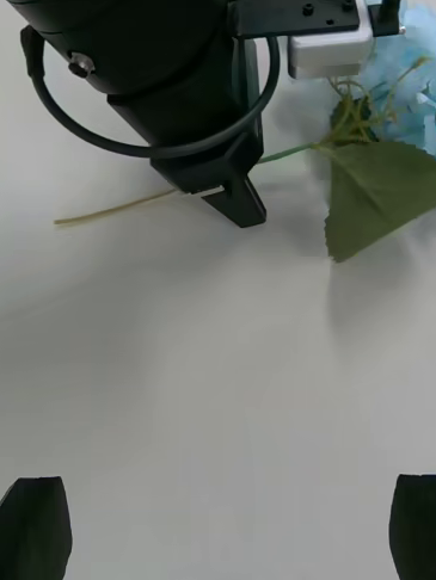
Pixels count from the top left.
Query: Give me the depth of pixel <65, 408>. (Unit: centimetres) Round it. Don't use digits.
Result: thirty-one centimetres
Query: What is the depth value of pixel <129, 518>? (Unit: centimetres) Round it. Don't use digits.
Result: twenty-eight centimetres
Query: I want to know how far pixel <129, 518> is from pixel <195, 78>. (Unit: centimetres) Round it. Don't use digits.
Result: twenty-four centimetres
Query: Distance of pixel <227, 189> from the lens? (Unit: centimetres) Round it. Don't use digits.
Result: twenty-eight centimetres
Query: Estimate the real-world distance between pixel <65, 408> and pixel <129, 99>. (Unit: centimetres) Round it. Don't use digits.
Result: twenty centimetres
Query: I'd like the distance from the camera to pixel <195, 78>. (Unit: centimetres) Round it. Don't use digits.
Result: twenty-two centimetres
